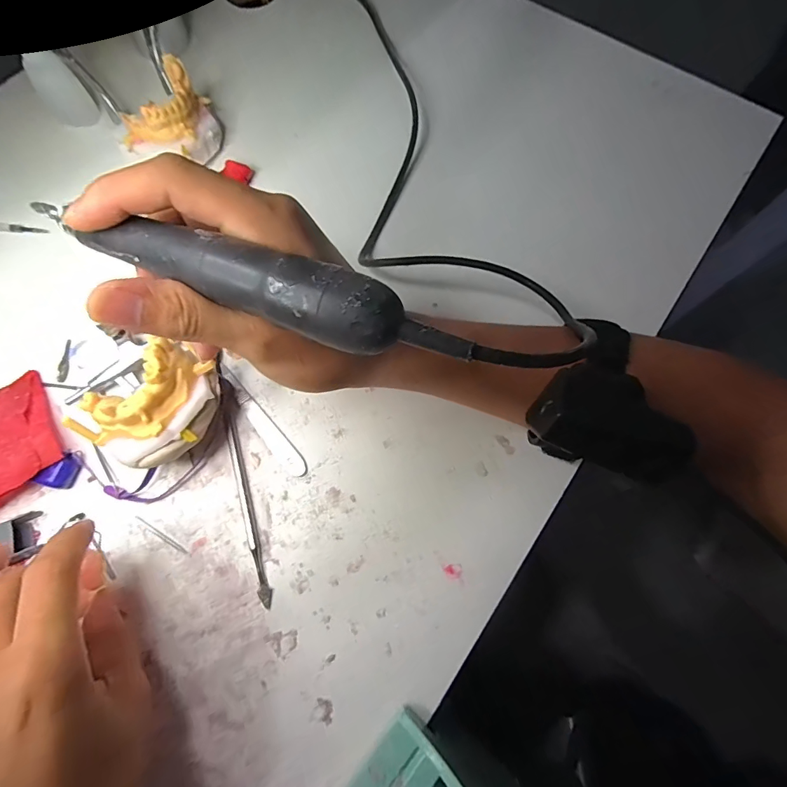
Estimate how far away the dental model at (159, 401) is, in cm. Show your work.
Endpoints: (115, 460), (213, 361)
Physical size ≈ 7.8 cm
Size in pixels = √((213 − 115)² + (460 − 361)²) = 139 px
Focal length ≈ 430 px
Distance = focal length × physical size / size in pixels = 430 × 7.8 / 139 = 24.1 cm
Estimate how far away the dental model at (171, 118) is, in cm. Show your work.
Endpoints: (172, 54), (172, 153)
Physical size ≈ 7.8 cm
Size in pixels = 153 − 54 = 99 px
Distance = focal length × physical size / size in pixels = 430 × 7.8 / 99 = 33.9 cm
